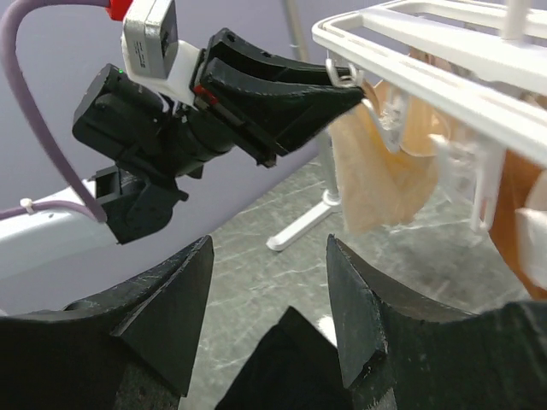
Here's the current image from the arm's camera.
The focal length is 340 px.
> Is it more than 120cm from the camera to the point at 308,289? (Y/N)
N
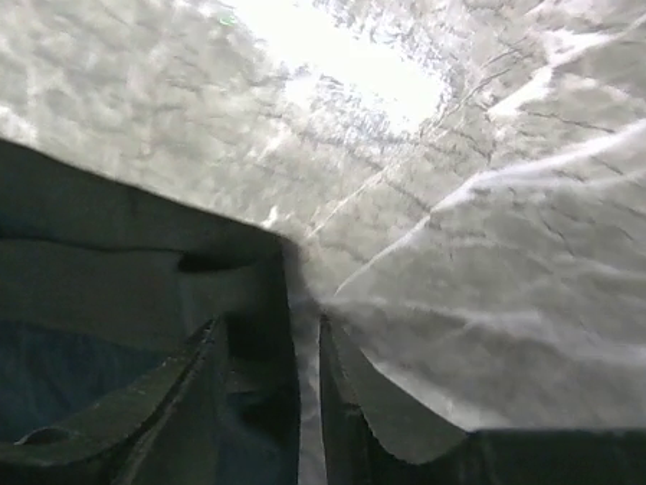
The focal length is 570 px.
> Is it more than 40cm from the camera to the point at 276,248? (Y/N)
N
